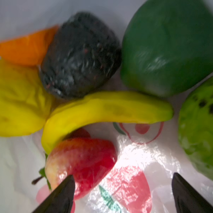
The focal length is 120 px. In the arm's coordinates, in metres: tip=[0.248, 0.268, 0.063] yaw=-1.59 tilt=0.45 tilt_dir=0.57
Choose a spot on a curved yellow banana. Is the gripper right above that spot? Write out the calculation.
Curved yellow banana: at (104, 110)
Spot straight below the gripper: (131, 150)
Gap right in the picture ≈ -0.017 m
Gap up in the picture ≈ 0.048 m
Picture right, in the arm's axes = (cos(yaw), sin(yaw)) = (cos(-1.59), sin(-1.59)) = (-0.019, -1.000)
Picture up, in the arm's axes = (-sin(yaw), cos(yaw)) = (1.000, -0.019)
Move = gap right × picture right + gap up × picture up = -0.017 × (-0.019, -1.000) + 0.048 × (1.000, -0.019) = (0.048, 0.016) m
Goal = tip + move = (0.248, 0.268) + (0.048, 0.016) = (0.296, 0.284) m
Length of the move = √(0.048² + 0.016²) = 0.051 m
Lined up (within 0.02 m)? 0.051 ≥ 0.02, so no
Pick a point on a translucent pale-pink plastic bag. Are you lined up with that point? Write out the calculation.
Translucent pale-pink plastic bag: at (132, 152)
Spot straight below the gripper: (131, 150)
Gap right in the picture ≈ 0.002 m
Gap up in the picture ≈ -0.002 m
Picture right, in the arm's axes = (cos(yaw), sin(yaw)) = (cos(-1.59), sin(-1.59)) = (-0.019, -1.000)
Picture up, in the arm's axes = (-sin(yaw), cos(yaw)) = (1.000, -0.019)
Move = gap right × picture right + gap up × picture up = 0.002 × (-0.019, -1.000) + (-0.002) × (1.000, -0.019) = (-0.002, -0.002) m
Goal = tip + move = (0.248, 0.268) + (-0.002, -0.002) = (0.246, 0.266) m
Length of the move = √((-0.002)² + (-0.002)²) = 0.003 m
Lined up (within 0.02 m)? 0.003 < 0.02, so yes
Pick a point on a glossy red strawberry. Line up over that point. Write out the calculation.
Glossy red strawberry: at (83, 158)
Spot straight below the gripper: (131, 150)
Gap right in the picture ≈ -0.038 m
Gap up in the picture ≈ 0.005 m, ignoring height (the point only appears below the landing spot because of the viewpoint)
Picture right, in the arm's axes = (cos(yaw), sin(yaw)) = (cos(-1.59), sin(-1.59)) = (-0.019, -1.000)
Picture up, in the arm's axes = (-sin(yaw), cos(yaw)) = (1.000, -0.019)
Move = gap right × picture right + gap up × picture up = -0.038 × (-0.019, -1.000) + 0.005 × (1.000, -0.019) = (0.006, 0.038) m
Goal = tip + move = (0.248, 0.268) + (0.006, 0.038) = (0.254, 0.306) m
Length of the move = √(0.006² + 0.038²) = 0.038 m
Lined up before the move (within 0.02 m)? 0.038 ≥ 0.02, so no
